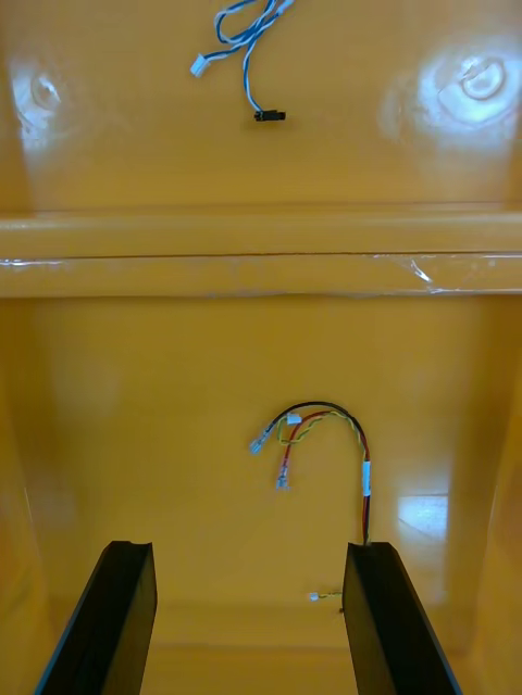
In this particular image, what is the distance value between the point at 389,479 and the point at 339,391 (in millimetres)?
69

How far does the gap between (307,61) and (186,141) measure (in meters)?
0.069

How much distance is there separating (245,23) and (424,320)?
0.569 feet

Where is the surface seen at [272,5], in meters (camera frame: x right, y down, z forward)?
(0.009, -0.156, 0.194)

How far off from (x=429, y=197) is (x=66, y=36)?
0.633 feet

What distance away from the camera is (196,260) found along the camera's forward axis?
0.547ft

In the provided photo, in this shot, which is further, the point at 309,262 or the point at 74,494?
the point at 74,494

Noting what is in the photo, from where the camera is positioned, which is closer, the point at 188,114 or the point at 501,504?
the point at 188,114

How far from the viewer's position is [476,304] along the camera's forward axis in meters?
0.235

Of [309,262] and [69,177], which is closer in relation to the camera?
[309,262]

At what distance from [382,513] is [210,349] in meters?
0.155

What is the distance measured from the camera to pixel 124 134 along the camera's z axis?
0.213m

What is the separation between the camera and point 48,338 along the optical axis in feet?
0.809

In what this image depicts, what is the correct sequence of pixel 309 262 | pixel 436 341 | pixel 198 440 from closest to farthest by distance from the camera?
pixel 309 262, pixel 436 341, pixel 198 440

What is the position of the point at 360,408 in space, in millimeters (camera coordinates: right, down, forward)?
(65, 37, 255)

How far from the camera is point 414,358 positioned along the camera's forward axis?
0.245 m

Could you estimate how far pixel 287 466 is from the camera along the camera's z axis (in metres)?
0.267

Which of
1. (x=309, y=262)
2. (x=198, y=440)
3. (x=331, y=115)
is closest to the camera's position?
(x=309, y=262)

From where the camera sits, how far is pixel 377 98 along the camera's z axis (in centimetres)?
20.6

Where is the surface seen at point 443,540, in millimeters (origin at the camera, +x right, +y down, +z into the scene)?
(127, 128, 282)

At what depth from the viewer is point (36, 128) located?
8.42 inches

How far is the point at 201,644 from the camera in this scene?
0.315 m

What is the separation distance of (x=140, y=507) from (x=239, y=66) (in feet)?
0.853
